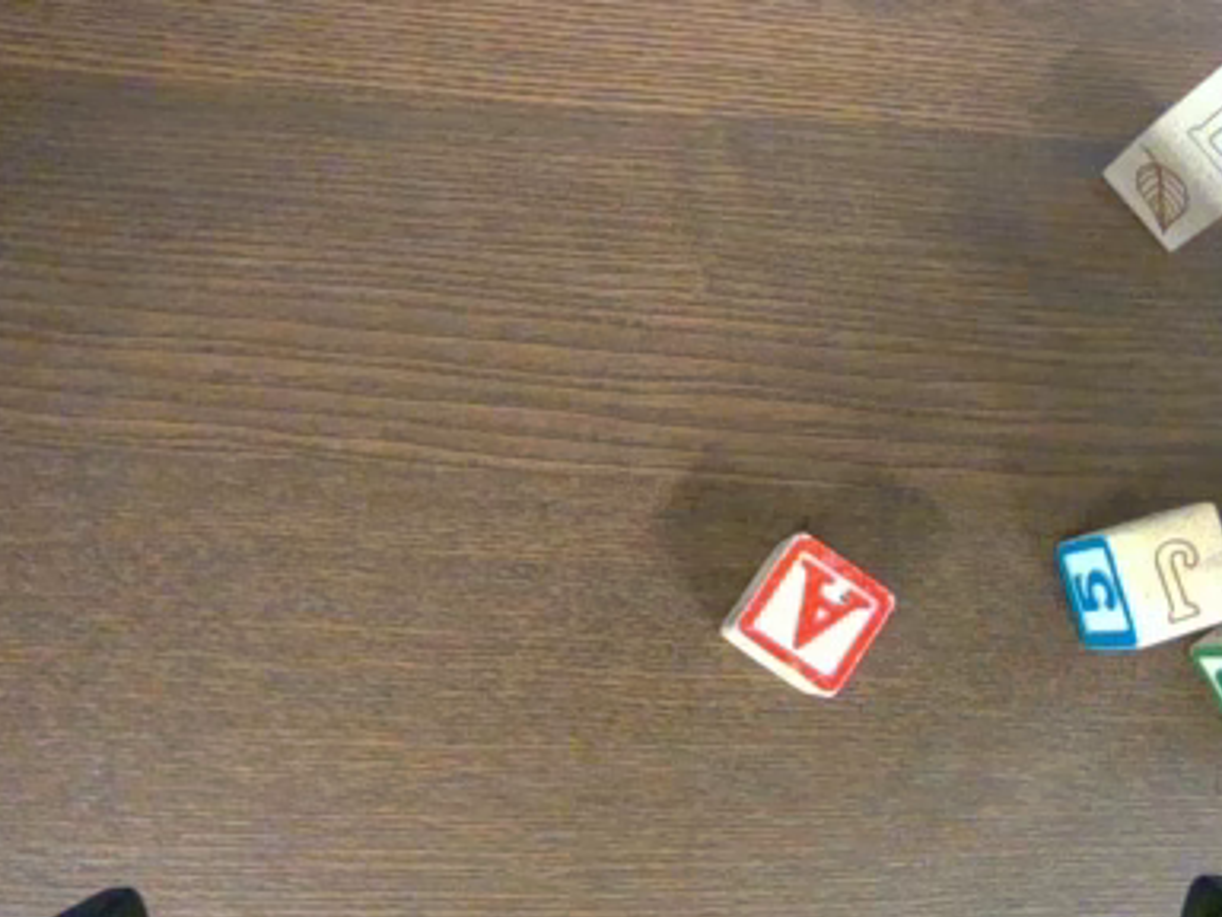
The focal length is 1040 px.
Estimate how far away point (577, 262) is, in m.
0.288
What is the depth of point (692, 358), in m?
0.287
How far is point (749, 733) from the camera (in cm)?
27.9
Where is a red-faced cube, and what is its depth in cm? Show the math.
Position in the image: (809, 616)
Edge pixels: (756, 580), (865, 653)
Size in pixels = √((865 - 756)² + (653 - 580)²) = 131 px
Real size ≈ 3.2 cm
Depth = focal length · real size / size in pixels = 1040 · 3.2 / 131 = 25.4 cm
